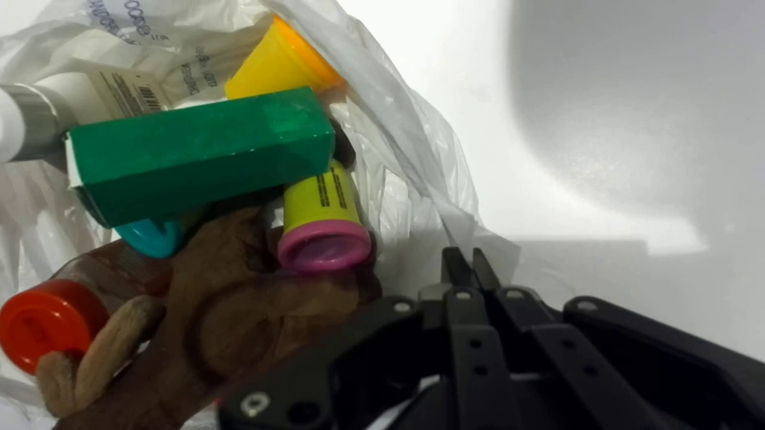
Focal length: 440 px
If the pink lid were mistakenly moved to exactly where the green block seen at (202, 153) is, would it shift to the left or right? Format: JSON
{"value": "left"}

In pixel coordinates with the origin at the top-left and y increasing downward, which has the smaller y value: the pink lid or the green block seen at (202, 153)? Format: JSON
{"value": "the green block"}

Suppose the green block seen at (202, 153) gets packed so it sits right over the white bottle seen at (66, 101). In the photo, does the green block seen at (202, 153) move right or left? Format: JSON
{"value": "left"}

